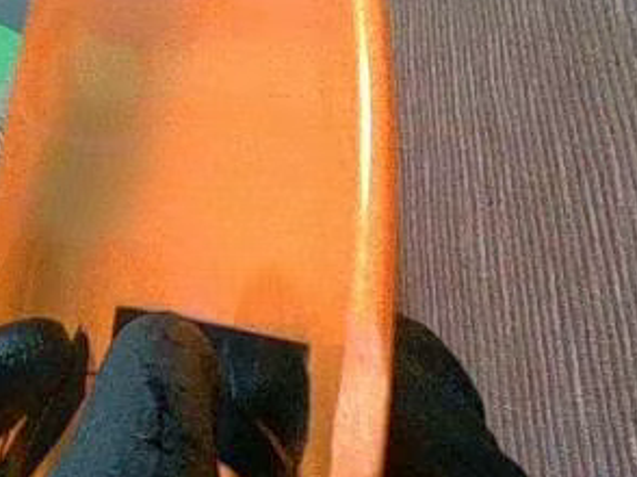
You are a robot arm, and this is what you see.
Q1. Estimate the distance between the camera and point (x=451, y=174).
A1. around 18 centimeters

Q2. What's the distance to point (x=575, y=382) from the camera position?
A2. around 14 centimeters

Q3. depth of point (x=280, y=374)
A3. around 10 centimeters

Q4. Distance between point (x=575, y=382) and point (x=280, y=374) please
A4. around 6 centimeters

Q5. Checking: how far is point (x=477, y=72) from my camera right now?
A5. around 19 centimeters

Q6. how far away is point (x=421, y=263) from the camera in this shot
A6. around 18 centimeters

